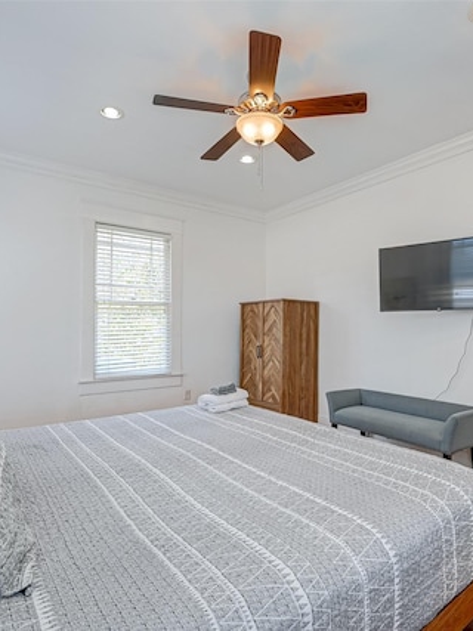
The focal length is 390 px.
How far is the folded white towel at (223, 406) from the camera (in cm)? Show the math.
Opposite edges: (198, 407), (248, 403)
True size ~ 34.8 cm
Size in the image = sqrt((248 - 198)**2 + (407 - 403)**2) = 50 px
Distance = focal length * true size / size in the image = 390 * 34.8 / 50 = 271.4 cm
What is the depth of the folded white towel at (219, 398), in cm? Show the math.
Opposite edges: (196, 402), (248, 394)
True size ~ 36.9 cm
Size in the image = sqrt((248 - 196)**2 + (402 - 394)**2) = 53 px
Distance = focal length * true size / size in the image = 390 * 36.9 / 53 = 271.5 cm
